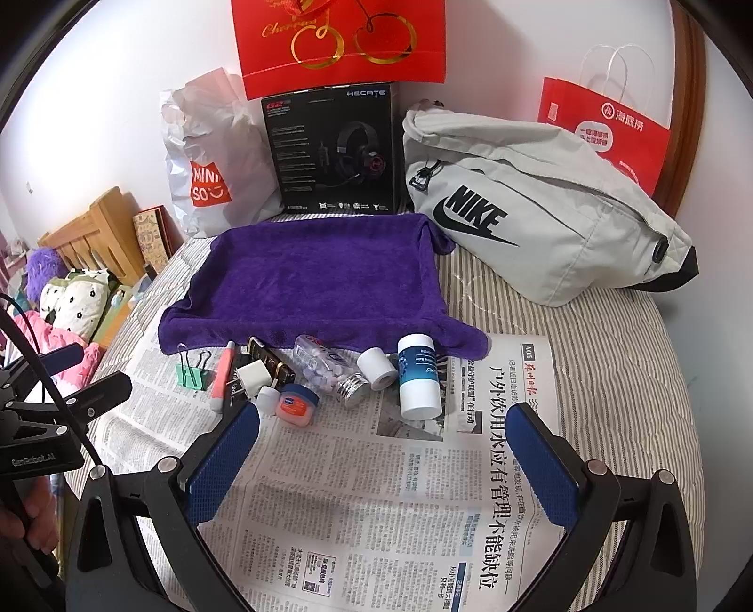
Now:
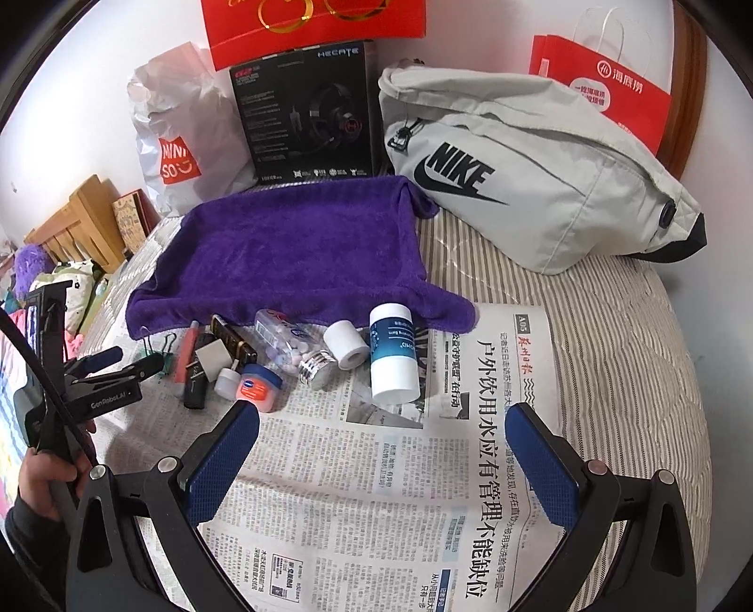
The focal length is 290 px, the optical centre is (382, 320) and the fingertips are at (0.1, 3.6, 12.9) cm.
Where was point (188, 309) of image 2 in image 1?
[225, 330]
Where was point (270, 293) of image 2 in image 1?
[306, 320]
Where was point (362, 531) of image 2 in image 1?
[390, 529]
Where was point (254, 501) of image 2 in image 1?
[293, 504]
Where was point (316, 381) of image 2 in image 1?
[351, 400]
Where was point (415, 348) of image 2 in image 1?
[437, 373]
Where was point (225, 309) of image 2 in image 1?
[262, 332]
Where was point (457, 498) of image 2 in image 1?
[472, 500]
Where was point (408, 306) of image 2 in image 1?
[431, 336]
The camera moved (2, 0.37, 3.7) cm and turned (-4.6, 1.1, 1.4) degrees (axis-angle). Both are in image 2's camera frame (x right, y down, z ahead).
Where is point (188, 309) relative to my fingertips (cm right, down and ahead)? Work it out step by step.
Same point in image 1: (225, 330)
Lens distortion: too large to triangulate
Estimated depth ≈ 25.6 cm
Right of the camera ≈ -20.5 cm
Down from the camera ≈ -1.3 cm
Offset = (right, down, depth) - fingertips = (-20.5, -1.3, 25.6) - (0.1, 3.6, 12.9) = (-20.6, -4.9, 12.7) cm
Between the fingers? no
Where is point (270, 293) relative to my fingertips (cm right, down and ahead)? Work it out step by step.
Same point in image 1: (306, 320)
Lens distortion: too large to triangulate
Estimated depth ≈ 24.5 cm
Right of the camera ≈ -10.0 cm
Down from the camera ≈ -2.4 cm
Offset = (right, down, depth) - fingertips = (-10.0, -2.4, 24.5) - (0.1, 3.6, 12.9) = (-10.1, -6.0, 11.6) cm
Between the fingers? no
